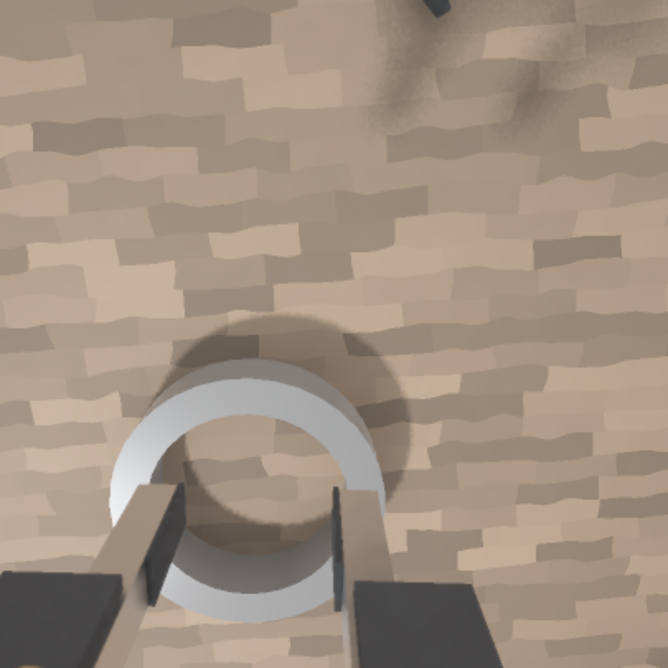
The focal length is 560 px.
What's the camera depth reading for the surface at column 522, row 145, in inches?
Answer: 8.0 in
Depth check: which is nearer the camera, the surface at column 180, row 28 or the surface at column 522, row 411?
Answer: the surface at column 180, row 28
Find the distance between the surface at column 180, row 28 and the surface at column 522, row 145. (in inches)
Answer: 4.9 in
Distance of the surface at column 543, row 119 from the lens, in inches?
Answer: 7.9 in
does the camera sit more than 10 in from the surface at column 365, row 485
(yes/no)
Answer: no
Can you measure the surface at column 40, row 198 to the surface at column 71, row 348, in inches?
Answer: 2.2 in
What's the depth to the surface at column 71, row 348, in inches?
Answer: 8.4 in
